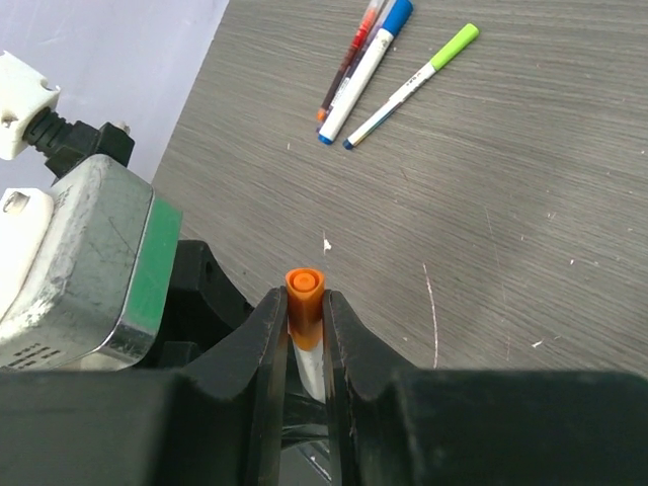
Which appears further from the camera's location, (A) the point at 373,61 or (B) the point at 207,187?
(B) the point at 207,187

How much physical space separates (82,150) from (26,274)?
37 millimetres

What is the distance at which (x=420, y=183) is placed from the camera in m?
0.358

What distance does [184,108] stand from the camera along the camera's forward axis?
22.84 inches

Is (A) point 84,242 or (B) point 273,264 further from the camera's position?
(B) point 273,264

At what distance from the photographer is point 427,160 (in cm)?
35.9

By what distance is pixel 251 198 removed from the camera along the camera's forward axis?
0.472 m

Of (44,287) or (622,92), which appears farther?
(622,92)

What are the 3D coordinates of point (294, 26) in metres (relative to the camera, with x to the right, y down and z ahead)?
(-0.033, -0.238, 0.482)

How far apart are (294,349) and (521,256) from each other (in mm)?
210

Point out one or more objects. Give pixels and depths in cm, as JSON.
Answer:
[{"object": "orange pen cap", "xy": [305, 294], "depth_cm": 13.3}]

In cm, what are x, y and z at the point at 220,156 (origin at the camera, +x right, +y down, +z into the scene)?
(-12.4, -10.3, 51.9)

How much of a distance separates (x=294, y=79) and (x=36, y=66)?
0.308 metres

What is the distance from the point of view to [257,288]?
0.444 metres

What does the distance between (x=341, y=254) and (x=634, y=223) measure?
21.3cm

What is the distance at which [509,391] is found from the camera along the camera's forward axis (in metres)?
0.033

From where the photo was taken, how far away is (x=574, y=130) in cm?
29.9

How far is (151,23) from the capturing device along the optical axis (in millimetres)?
570
